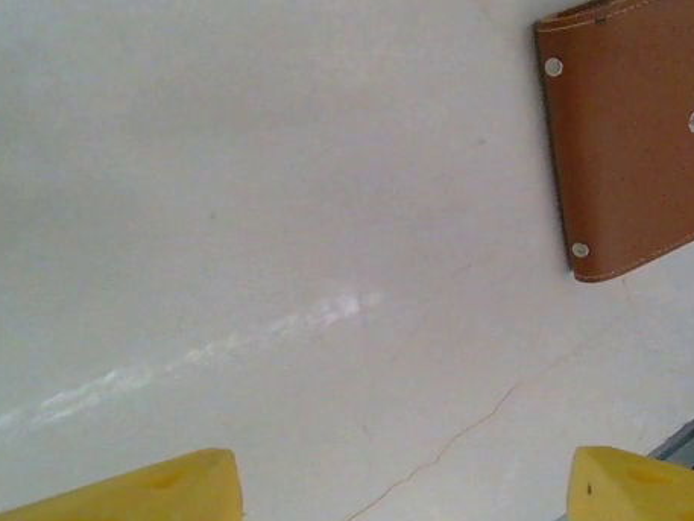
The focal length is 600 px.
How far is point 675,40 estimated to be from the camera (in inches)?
8.04

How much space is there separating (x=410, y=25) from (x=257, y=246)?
0.08 meters

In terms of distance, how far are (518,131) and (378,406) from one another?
11.0 cm

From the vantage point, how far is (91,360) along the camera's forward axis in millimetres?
154

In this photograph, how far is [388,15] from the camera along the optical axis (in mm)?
175

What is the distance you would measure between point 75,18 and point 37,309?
6.6 centimetres

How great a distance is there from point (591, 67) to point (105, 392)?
0.18 metres

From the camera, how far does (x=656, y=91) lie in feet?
0.69

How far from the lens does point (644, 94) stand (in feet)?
0.69

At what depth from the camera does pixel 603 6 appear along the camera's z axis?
0.19 m

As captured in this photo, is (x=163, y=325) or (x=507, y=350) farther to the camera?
(x=507, y=350)

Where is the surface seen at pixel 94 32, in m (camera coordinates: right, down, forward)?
(-0.057, -0.051, 0.138)

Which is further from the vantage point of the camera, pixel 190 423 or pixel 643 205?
pixel 643 205

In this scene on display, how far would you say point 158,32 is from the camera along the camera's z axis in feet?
0.47

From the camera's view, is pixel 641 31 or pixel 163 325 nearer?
pixel 163 325

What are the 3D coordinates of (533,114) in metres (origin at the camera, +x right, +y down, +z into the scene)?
(0.069, -0.054, 0.216)

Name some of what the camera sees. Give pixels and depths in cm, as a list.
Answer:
- card holder (647, 119): 21.6 cm

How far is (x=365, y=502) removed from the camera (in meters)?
0.21
